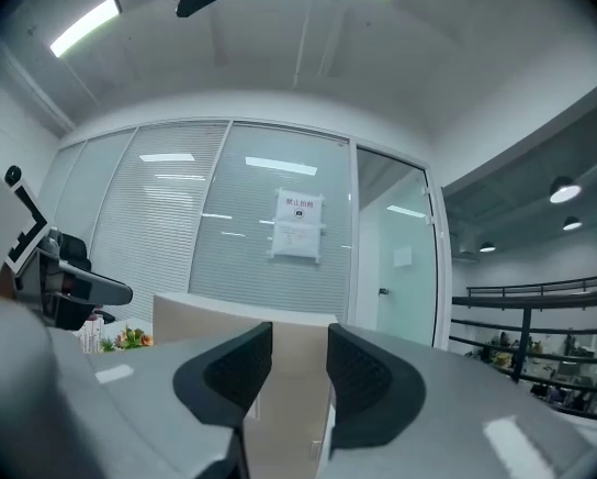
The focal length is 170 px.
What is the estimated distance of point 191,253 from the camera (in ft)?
3.180

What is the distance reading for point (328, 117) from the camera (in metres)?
1.348

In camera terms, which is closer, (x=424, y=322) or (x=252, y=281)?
(x=252, y=281)

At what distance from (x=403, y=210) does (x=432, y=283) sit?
89.4cm

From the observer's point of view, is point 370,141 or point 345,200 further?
point 370,141

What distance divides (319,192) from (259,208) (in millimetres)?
443

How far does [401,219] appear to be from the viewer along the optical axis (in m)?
1.738

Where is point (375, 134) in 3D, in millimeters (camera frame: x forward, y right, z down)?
(1378, 744, -1027)

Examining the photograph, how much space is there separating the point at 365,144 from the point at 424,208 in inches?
33.75

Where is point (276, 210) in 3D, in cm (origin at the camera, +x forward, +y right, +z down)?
(110.7, -15.2, -19.6)

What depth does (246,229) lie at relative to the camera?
3.494 ft

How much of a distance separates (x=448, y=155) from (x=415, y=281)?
137.9 centimetres

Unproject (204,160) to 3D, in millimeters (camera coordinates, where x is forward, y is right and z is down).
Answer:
(1123, -721, -604)

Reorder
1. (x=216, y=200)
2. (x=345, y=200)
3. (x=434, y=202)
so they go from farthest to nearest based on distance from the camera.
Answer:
(x=434, y=202)
(x=345, y=200)
(x=216, y=200)

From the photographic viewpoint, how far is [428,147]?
1.469 meters

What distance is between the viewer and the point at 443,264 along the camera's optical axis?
117.5cm

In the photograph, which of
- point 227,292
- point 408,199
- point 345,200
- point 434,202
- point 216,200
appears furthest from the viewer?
point 408,199

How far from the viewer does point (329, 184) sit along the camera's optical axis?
3.949ft

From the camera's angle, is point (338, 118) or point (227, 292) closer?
point (227, 292)

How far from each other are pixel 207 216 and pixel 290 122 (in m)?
1.023

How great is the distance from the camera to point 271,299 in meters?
0.996

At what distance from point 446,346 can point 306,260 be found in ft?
4.841

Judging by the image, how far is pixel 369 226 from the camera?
206.2cm
